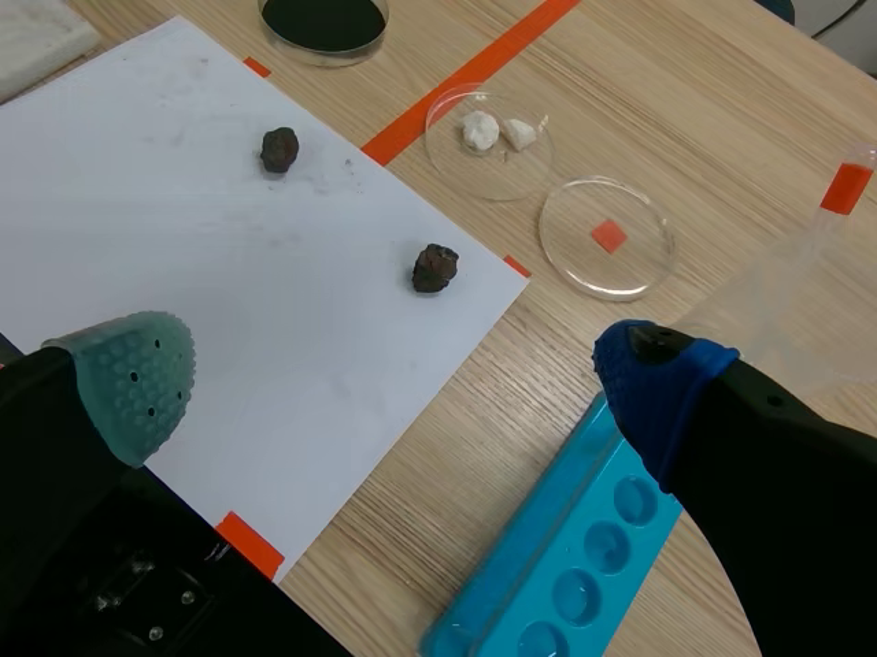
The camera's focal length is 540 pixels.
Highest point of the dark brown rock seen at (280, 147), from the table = 1.7 cm
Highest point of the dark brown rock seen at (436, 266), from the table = 2.0 cm
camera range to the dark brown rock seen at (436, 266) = 29.8 cm
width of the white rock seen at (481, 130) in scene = 2.5 cm
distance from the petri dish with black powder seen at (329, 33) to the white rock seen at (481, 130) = 13.1 cm
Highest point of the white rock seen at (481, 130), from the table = 1.6 cm
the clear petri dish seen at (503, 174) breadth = 8.8 cm
